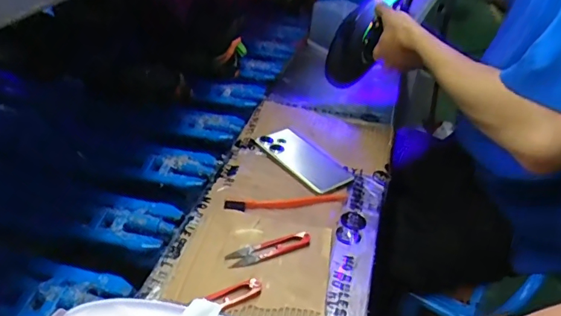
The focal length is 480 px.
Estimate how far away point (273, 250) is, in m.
0.559
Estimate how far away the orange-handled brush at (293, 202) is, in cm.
65.0
